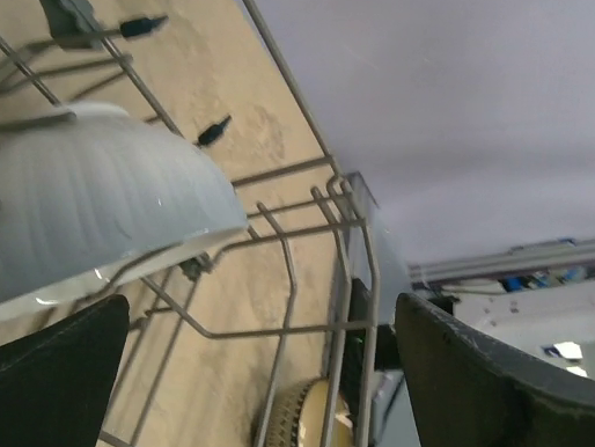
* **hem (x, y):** Not visible.
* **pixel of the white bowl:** [72, 212]
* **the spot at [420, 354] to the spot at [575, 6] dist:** 56.5 cm.
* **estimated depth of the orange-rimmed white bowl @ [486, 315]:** Not in this picture.
